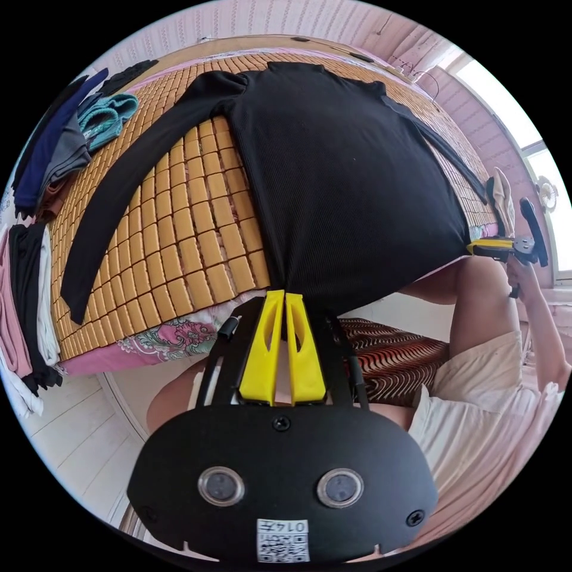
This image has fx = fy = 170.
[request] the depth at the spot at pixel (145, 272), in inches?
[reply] around 6.1 inches
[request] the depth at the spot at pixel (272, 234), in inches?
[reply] around 6.9 inches
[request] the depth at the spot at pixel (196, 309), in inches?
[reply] around 6.5 inches
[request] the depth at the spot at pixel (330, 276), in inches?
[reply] around 7.7 inches
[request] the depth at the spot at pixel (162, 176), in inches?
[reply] around 6.2 inches
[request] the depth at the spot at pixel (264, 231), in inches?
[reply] around 6.9 inches
